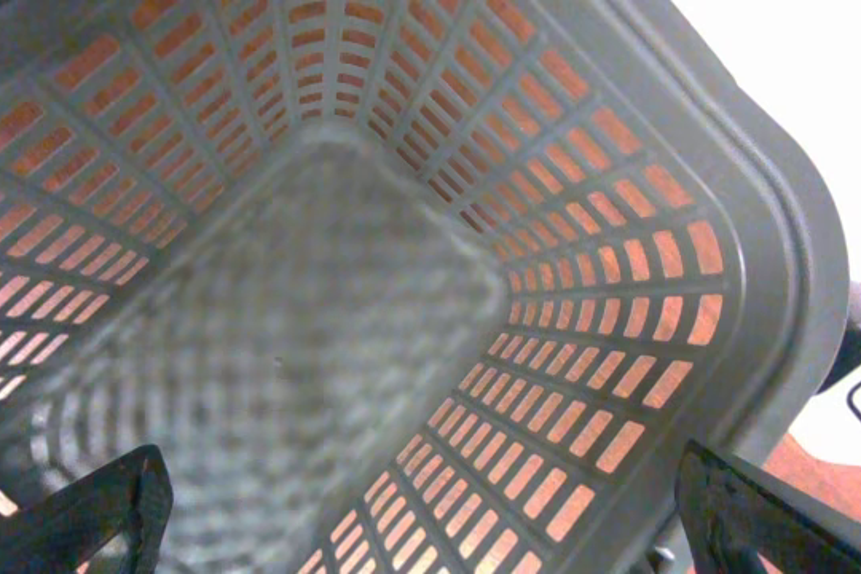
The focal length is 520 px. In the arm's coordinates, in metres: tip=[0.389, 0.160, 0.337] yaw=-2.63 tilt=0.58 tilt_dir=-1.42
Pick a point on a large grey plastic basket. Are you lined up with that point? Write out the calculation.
Large grey plastic basket: at (289, 208)
Spot straight below the gripper: (333, 362)
Gap right in the picture ~ -0.038 m
Gap up in the picture ~ 0.119 m
Picture right, in the arm's axes = (cos(yaw), sin(yaw)) = (cos(-2.63), sin(-2.63)) = (-0.872, -0.490)
Picture up, in the arm's axes = (-sin(yaw), cos(yaw)) = (0.490, -0.872)
Move = gap right * picture right + gap up * picture up = -0.038 * (-0.872, -0.490) + 0.119 * (0.490, -0.872) = (0.091, -0.085) m
New position = tip + move = (0.389, 0.160) + (0.091, -0.085) = (0.480, 0.075) m
Length of the move = sqrt(0.091**2 + (-0.085)**2) = 0.125 m
Lined up (within 0.02 m)? 0.125 >= 0.02, so no
